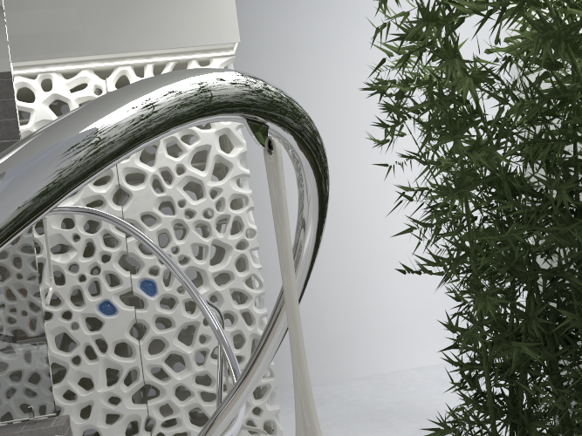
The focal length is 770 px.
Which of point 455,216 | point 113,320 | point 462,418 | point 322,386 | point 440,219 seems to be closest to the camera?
point 462,418

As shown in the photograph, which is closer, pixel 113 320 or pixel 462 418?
pixel 462 418

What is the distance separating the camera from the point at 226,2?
562cm

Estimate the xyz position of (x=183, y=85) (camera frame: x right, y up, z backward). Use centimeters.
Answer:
(-11, 13, -76)

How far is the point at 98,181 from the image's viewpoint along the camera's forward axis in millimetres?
6505

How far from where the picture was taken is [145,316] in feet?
19.2

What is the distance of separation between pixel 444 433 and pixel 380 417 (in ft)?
11.2

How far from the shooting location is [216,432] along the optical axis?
2.48m

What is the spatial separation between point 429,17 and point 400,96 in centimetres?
124

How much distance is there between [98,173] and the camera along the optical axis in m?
0.66

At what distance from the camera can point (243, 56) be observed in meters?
8.32

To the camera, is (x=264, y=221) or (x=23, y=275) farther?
(x=264, y=221)

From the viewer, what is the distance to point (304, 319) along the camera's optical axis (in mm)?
8349

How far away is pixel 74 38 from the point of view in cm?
543

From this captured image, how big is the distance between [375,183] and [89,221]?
3.19 meters

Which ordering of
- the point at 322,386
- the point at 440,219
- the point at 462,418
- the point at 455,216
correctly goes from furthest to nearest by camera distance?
the point at 322,386 > the point at 455,216 > the point at 440,219 > the point at 462,418

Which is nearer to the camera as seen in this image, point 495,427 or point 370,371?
point 495,427

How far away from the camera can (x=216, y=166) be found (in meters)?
6.44

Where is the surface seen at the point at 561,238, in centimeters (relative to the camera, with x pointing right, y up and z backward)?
(108, -8, -309)

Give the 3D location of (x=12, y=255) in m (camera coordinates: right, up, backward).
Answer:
(-1.28, -0.17, -3.57)

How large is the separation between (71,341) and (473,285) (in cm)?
460

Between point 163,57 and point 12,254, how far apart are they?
2.72 meters

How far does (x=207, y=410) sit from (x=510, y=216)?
10.5 ft
